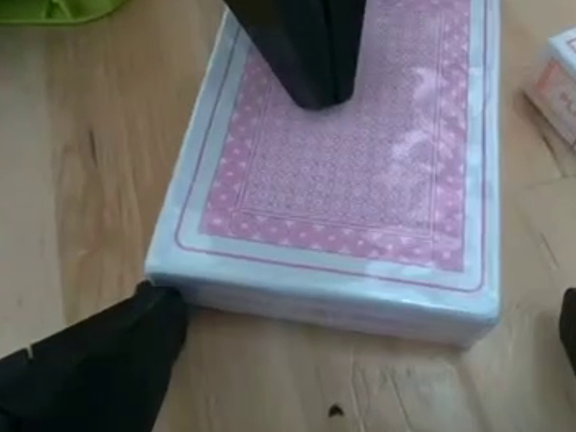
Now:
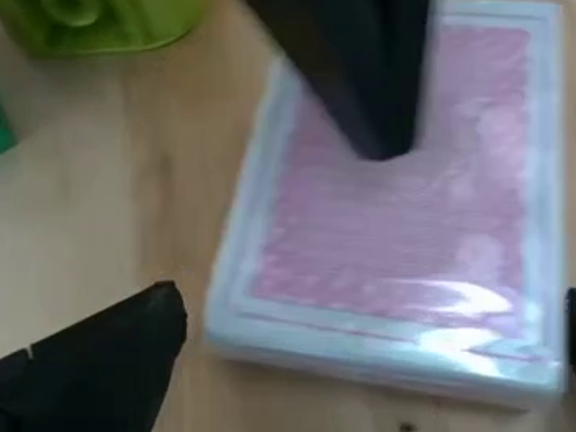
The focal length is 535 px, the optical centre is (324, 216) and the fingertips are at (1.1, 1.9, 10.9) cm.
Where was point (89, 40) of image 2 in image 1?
[9, 8]
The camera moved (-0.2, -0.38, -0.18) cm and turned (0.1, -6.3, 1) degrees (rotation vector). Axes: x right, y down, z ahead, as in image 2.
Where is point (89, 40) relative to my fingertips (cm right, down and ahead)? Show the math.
Match in image 1: (9, 8)
Lens distortion: small
Without the rotation = (9, 8) rotated by (-0.1, 6.3, -1) degrees = (81, 25)
Parallax in y = 25 - 40 = -15 px
Pixels from centre = 25 - 216 = -191 px
Depth = (focal length * move down - pixels from centre * move ahead) / parallax = (535 * (-0.38) - (-191) * (-0.18)) / (-15) = (-203.3 - 34.38) / (-15) = -237.68 / (-15) = 15.8 cm
Right of the camera = (x - centre x) * depth / focal length = (89 - 324) * 15.8 / 535 = -6.9 cm
Down from the camera = (y - centre y) * depth / focal length = (40 - 216) * 15.8 / 535 = -5.2 cm
From the fingertips = (right, down, depth) - fingertips = (-6.9, -5.2, 15.8) - (1.1, 1.9, 10.9) = (-8.0, -7.1, 4.9) cm
If I closed now, would that point be between the fingertips? no
